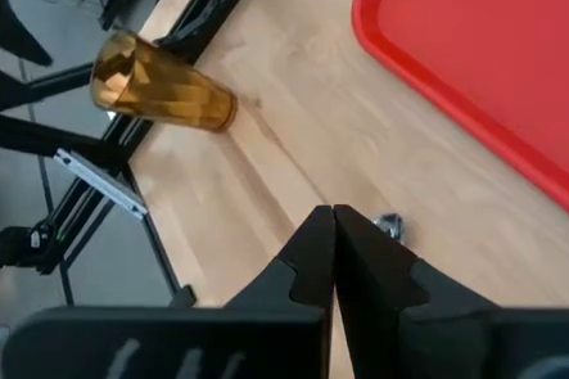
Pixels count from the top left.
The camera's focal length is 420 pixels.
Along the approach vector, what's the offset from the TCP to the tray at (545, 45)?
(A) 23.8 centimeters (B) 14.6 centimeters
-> A
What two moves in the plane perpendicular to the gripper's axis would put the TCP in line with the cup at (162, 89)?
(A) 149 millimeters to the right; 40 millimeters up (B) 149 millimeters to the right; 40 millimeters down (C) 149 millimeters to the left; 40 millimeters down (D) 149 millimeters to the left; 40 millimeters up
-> C
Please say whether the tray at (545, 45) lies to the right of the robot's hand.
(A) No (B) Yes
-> B
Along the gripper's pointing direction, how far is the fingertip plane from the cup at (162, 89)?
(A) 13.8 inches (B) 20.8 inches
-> A
